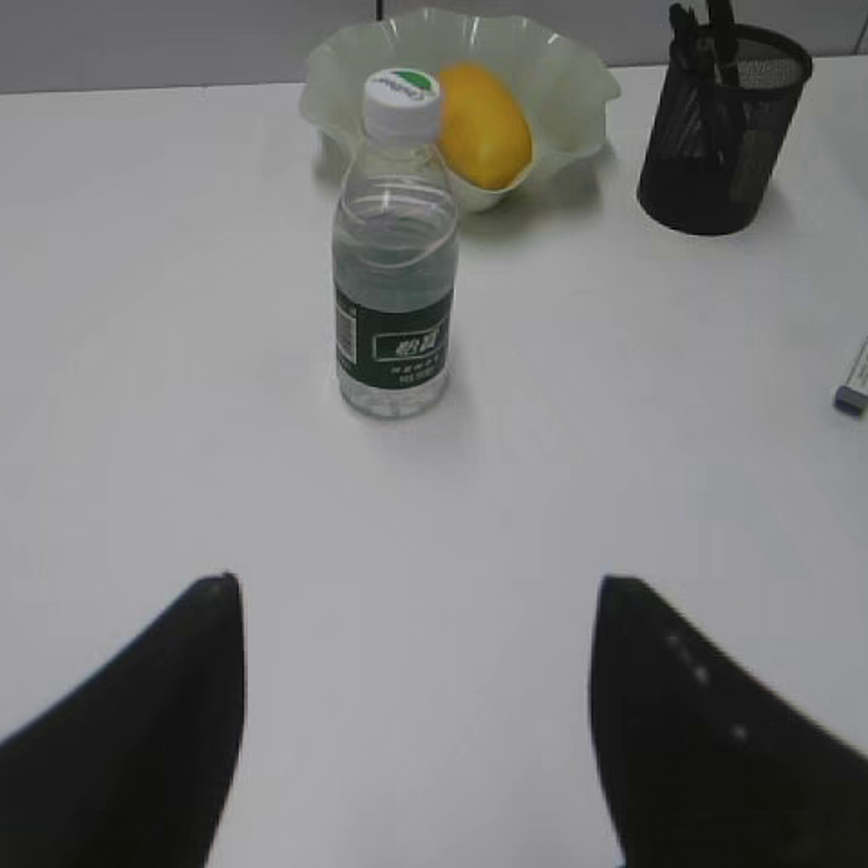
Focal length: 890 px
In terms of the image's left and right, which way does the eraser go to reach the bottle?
Left.

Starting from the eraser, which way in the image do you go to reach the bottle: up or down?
Up.

